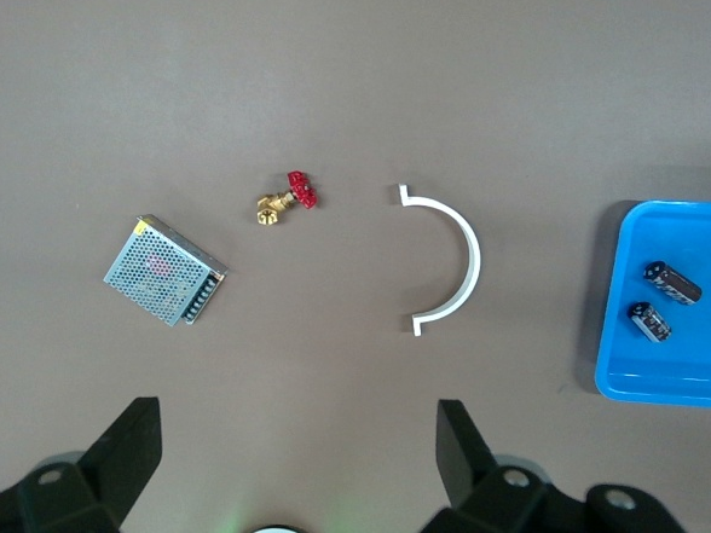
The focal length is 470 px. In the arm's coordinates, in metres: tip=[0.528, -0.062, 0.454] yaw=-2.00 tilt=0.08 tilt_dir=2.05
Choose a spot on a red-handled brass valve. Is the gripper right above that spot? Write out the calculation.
Red-handled brass valve: at (301, 193)
Going straight down, the gripper lands at: (338, 241)
Offset right in the picture ≈ -0.041 m
Offset up in the picture ≈ 0.066 m
Picture right, in the arm's axes = (cos(yaw), sin(yaw)) = (cos(-2.00), sin(-2.00)) = (-0.416, -0.909)
Picture up, in the arm's axes = (-sin(yaw), cos(yaw)) = (0.909, -0.416)
Move = offset right * picture right + offset up * picture up = -0.041 * (-0.416, -0.909) + 0.066 * (0.909, -0.416) = (0.077, 0.010) m
New position = tip + move = (0.528, -0.062) + (0.077, 0.010) = (0.605, -0.052) m
Distance to move = sqrt(0.077^2 + 0.010^2) = 0.078 m
Lined up (within 0.02 m)? 0.078 >= 0.02, so no
